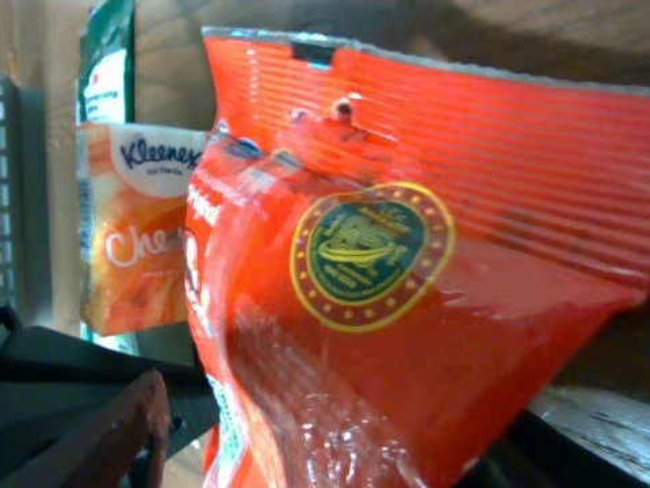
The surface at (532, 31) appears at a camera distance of 82 mm.
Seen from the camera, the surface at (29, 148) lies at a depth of 539 mm.
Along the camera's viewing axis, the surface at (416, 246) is 76 mm out.
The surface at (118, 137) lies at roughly 140 mm from the camera.
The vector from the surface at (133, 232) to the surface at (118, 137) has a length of 32 mm.
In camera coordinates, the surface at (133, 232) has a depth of 144 mm.
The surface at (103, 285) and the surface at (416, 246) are 114 mm apart.
